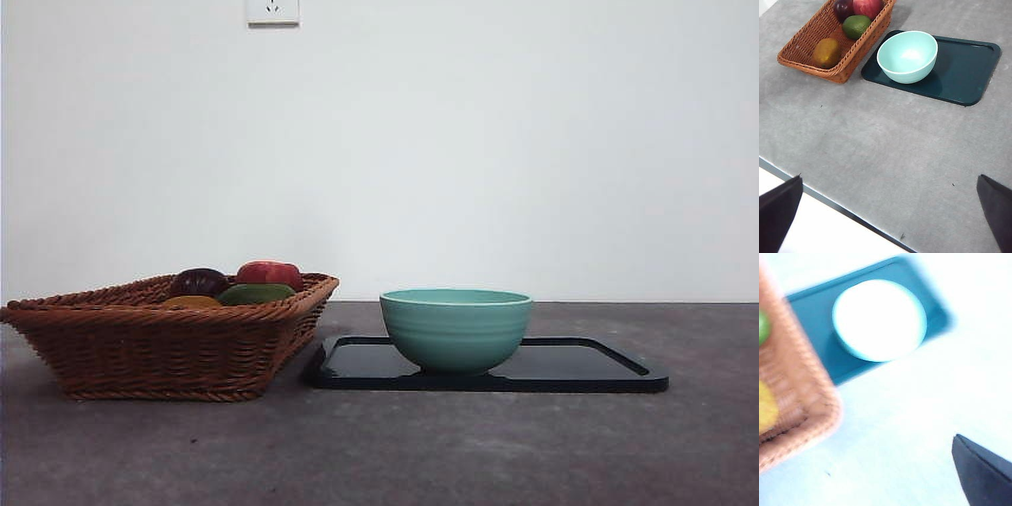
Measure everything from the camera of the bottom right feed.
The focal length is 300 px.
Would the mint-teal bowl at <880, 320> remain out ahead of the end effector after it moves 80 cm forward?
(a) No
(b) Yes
a

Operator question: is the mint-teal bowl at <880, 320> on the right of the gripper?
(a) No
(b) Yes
b

